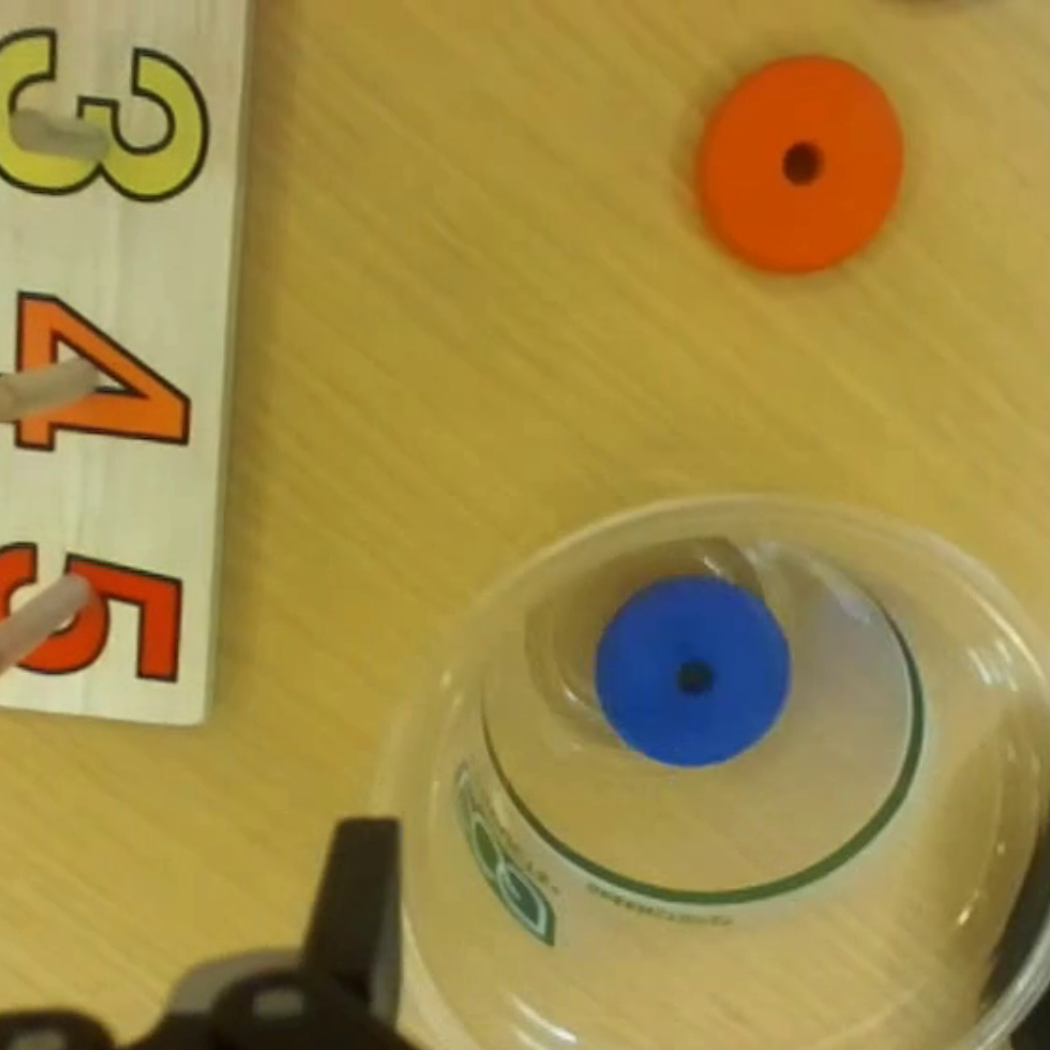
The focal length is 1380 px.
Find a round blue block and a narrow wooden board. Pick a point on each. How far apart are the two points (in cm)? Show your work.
Round blue block: at (690, 654), depth ≈ 26.9 cm
Narrow wooden board: at (81, 247), depth ≈ 24.7 cm
Difference in the image plane ≈ 13.4 cm
Depth difference = 26.9 - 24.7 = 2.2 cm
Distance = √(difference in the image plane² + depth difference²) = √(13.4² + 2.2²) = 13.6 cm
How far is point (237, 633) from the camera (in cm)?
28.2
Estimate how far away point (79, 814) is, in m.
0.294
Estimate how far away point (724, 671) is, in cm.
27.0
